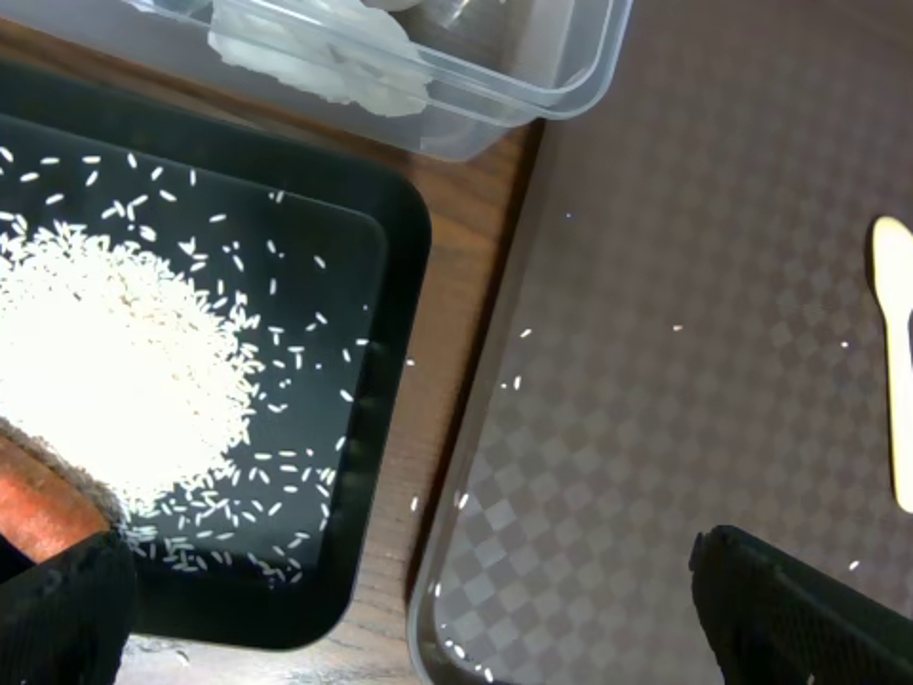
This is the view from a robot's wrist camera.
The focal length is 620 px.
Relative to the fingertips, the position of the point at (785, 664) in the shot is lower.
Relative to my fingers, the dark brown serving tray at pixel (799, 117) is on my right.
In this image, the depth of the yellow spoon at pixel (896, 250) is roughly 334 millimeters.
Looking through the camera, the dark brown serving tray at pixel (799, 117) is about 325 millimeters away.
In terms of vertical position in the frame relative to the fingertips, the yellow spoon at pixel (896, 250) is further up.
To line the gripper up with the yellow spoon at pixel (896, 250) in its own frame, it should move 266 millimeters right and 29 millimeters down.
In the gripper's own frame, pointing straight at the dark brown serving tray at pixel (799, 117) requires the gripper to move up.
